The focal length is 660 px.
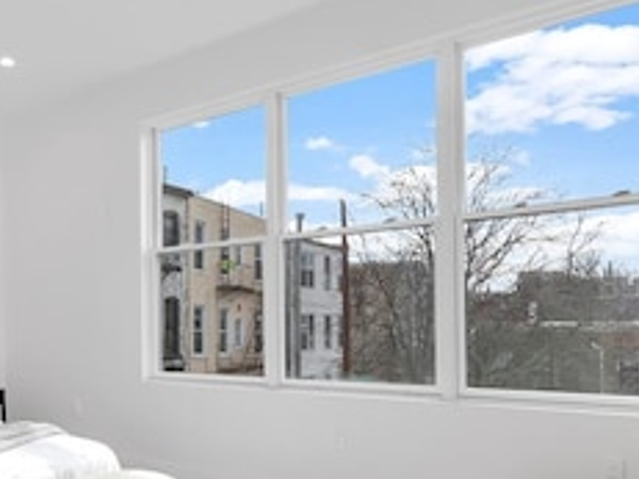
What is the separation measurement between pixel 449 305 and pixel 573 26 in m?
1.36

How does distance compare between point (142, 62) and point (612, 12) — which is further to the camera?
point (142, 62)

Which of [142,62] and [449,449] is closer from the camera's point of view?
[449,449]

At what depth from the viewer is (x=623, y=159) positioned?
350cm

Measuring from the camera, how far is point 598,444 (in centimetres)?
324

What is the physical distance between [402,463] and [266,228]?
153 cm

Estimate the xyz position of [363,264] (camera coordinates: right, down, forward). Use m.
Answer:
(0.18, 0.16, 3.92)

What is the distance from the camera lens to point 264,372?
401 centimetres

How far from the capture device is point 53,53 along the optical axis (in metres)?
4.06

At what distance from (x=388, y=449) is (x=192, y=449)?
125cm

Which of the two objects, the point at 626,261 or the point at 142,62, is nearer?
the point at 626,261

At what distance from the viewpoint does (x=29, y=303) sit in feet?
15.4

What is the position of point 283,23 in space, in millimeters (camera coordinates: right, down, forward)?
(-273, -1213, 4072)

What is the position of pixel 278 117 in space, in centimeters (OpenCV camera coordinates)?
(-30, -71, 416)

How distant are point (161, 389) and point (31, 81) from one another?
2.33 meters

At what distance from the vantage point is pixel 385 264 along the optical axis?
3.87m

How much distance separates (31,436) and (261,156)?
2.24 meters

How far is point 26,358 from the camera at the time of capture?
15.3 feet

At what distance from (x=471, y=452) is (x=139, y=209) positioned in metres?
2.44

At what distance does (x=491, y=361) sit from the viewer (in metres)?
3.57

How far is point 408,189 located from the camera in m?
3.86
